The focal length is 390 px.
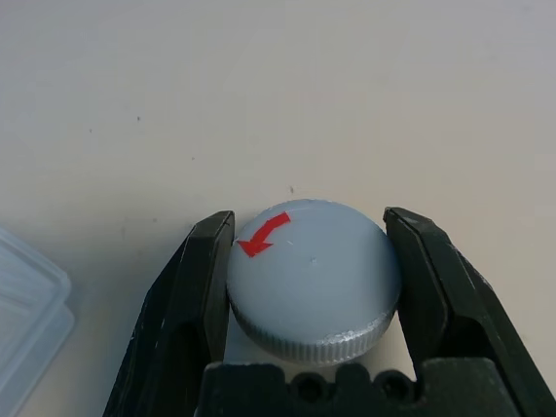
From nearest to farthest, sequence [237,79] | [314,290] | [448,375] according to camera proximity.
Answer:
[448,375], [314,290], [237,79]

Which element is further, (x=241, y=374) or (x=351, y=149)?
(x=351, y=149)

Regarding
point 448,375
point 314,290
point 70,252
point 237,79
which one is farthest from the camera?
point 237,79

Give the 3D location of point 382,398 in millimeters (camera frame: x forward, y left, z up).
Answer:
(59, -16, -29)

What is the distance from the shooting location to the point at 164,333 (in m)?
0.076

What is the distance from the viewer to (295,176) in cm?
16.0

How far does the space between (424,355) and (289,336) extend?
0.033 meters

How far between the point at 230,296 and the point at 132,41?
0.188 metres

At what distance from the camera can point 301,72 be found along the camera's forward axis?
0.207 metres

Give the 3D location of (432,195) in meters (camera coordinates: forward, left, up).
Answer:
(0.151, -0.061, 0.005)

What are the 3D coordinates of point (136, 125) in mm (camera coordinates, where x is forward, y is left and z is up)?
(184, 68, 40)

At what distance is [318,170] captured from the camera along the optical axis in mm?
161

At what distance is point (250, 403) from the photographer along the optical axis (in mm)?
58

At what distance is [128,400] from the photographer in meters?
0.066

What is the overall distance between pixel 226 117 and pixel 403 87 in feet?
0.302

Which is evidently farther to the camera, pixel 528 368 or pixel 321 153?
pixel 321 153

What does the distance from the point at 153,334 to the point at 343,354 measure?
0.162 feet

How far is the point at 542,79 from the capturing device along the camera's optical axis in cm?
19.8

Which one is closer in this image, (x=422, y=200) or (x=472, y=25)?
(x=422, y=200)

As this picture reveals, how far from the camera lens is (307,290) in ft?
0.342

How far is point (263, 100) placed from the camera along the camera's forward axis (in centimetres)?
19.3

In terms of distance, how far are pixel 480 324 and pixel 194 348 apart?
60 millimetres

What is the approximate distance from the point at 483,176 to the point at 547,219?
0.091ft
